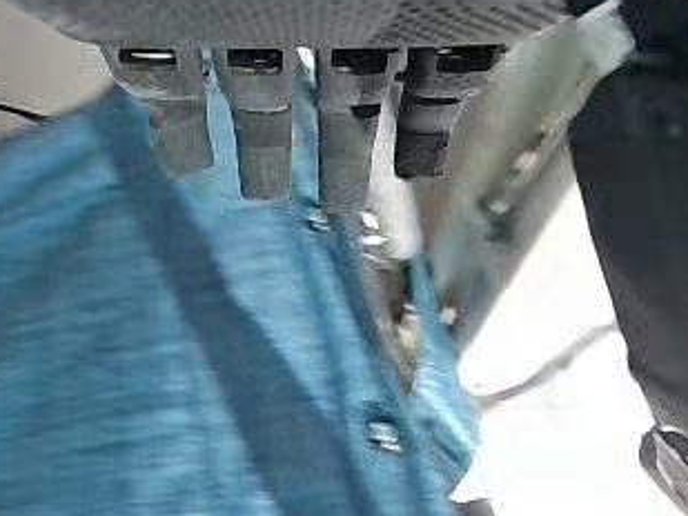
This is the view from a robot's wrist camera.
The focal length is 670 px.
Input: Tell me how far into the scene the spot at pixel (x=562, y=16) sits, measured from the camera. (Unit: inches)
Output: 3.0 inches
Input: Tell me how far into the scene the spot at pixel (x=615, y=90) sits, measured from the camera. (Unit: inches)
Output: 2.7 inches
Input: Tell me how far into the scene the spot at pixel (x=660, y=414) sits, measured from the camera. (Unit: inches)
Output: 3.9 inches
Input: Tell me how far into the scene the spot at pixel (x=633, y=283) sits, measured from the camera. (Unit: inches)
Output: 3.3 inches
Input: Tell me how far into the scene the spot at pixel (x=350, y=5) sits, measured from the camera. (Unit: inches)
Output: 2.8 inches
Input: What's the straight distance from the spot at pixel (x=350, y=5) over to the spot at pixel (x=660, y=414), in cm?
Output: 7.2 centimeters
